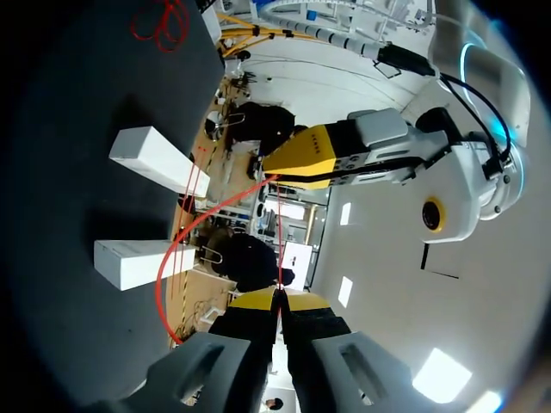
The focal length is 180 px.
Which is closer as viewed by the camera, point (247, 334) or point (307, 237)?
point (247, 334)

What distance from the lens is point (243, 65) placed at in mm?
2040

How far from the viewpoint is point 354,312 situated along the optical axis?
2.711 meters

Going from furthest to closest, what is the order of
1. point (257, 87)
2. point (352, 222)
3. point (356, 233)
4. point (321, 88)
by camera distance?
point (352, 222) → point (356, 233) → point (257, 87) → point (321, 88)

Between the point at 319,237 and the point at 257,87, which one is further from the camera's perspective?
the point at 319,237

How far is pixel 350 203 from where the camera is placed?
4.580 m

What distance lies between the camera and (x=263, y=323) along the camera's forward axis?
62mm

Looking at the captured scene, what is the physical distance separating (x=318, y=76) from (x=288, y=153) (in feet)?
9.184

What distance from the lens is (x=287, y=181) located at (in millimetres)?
133

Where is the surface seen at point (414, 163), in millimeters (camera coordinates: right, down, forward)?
(111, -39, 116)

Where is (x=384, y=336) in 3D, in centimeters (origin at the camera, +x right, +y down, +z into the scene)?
(133.6, 161.8, 161.4)

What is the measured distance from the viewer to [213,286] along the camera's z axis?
3056 mm

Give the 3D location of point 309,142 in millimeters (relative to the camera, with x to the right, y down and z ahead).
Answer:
(18, -42, 105)

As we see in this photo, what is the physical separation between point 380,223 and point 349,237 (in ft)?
4.812

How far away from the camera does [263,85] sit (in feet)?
8.200

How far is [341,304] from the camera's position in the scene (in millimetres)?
3422

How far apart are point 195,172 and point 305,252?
79.91 inches

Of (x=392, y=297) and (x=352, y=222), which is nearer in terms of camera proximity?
(x=392, y=297)

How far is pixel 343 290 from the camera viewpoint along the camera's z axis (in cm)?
358.5

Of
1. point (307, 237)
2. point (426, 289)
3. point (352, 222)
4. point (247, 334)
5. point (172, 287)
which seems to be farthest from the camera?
point (307, 237)

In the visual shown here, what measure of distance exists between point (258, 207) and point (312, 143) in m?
1.887

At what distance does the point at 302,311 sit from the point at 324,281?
5.638 metres

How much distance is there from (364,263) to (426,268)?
1.654 metres
